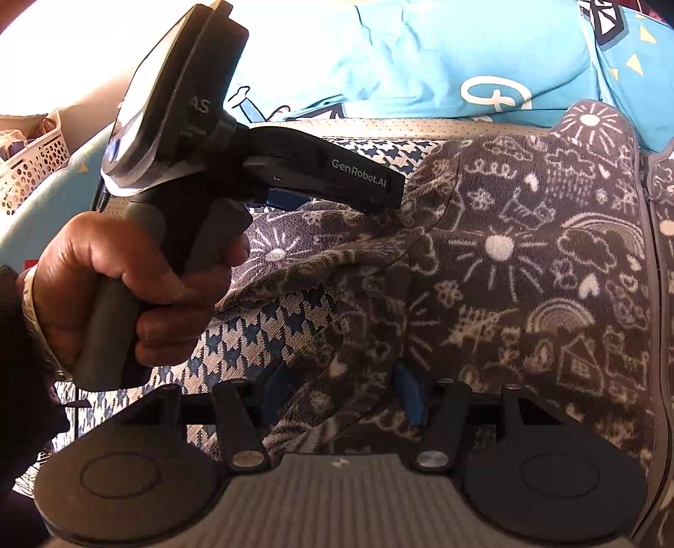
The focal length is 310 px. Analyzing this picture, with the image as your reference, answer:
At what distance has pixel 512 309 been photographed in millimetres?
144

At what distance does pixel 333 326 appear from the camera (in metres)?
0.180

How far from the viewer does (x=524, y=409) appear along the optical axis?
0.075 meters

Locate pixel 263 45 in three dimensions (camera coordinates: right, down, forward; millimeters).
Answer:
(-119, -385, 366)

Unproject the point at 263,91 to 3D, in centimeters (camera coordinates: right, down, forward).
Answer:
(-12.0, -31.8, 41.3)

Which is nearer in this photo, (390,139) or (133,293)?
(133,293)

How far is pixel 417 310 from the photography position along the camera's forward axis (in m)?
0.165

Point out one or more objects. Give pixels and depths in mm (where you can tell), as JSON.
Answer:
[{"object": "garment", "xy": [527, 261], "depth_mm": 150}, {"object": "perforated white basket", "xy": [30, 156]}]

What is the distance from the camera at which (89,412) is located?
0.193 m

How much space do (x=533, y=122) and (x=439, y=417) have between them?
318mm

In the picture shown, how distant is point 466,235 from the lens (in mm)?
169

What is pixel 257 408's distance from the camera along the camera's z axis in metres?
0.088

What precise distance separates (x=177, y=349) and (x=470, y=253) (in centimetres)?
16.2

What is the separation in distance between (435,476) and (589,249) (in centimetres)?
16.1

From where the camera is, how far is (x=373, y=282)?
169 millimetres

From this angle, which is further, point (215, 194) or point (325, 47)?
point (325, 47)

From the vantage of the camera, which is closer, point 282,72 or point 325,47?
point 325,47

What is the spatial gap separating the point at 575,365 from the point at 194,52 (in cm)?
21.1
